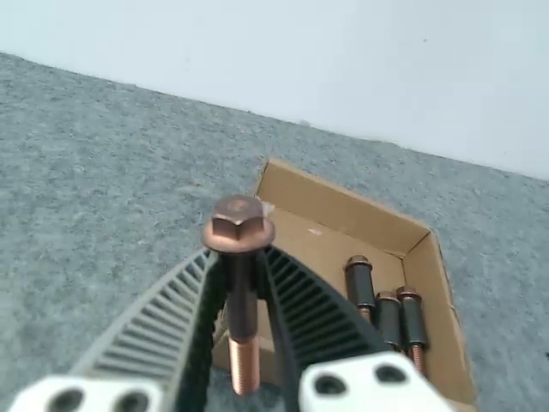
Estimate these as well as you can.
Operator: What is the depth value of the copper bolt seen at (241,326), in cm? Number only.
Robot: 12.7
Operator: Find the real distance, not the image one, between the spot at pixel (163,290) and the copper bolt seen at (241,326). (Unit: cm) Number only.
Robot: 3.7
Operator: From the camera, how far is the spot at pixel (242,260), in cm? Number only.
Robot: 10.8
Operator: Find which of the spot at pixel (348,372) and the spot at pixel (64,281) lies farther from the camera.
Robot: spot at pixel (64,281)
